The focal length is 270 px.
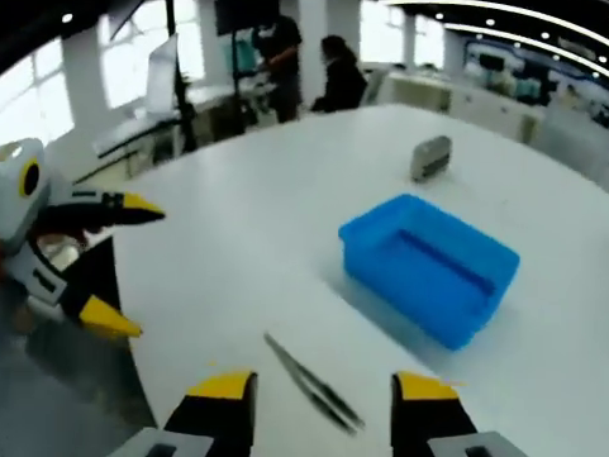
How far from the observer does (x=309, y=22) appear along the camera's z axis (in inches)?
116.84

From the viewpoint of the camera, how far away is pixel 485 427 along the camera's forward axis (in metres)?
0.14

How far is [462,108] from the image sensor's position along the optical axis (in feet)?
6.85

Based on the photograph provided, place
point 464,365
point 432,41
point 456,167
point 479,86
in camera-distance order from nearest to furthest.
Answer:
point 464,365 → point 456,167 → point 479,86 → point 432,41

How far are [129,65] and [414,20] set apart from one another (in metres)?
5.16

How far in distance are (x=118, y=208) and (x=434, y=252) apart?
353 millimetres

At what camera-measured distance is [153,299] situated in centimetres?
28.2

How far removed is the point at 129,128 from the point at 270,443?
0.90 meters

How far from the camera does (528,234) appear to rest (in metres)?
0.32

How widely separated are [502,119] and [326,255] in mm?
2529

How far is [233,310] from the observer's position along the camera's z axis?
0.868ft

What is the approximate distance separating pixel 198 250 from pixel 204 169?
0.30 meters

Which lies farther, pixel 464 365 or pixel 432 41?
pixel 432 41

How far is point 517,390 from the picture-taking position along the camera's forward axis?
15.1 centimetres

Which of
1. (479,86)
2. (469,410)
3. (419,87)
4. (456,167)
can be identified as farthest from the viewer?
(479,86)

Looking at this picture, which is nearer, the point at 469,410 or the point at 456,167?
the point at 469,410

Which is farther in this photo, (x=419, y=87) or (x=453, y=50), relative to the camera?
(x=453, y=50)

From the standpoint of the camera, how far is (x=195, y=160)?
64.4cm

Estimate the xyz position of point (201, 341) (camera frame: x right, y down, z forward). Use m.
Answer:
(-0.104, 0.110, 0.235)

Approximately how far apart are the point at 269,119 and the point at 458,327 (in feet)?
7.94

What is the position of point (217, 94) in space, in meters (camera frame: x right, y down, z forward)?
(-0.734, -1.112, 1.931)

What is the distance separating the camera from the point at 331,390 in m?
0.19

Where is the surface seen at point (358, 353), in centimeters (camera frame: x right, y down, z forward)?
(4.7, 11.2, 21.5)
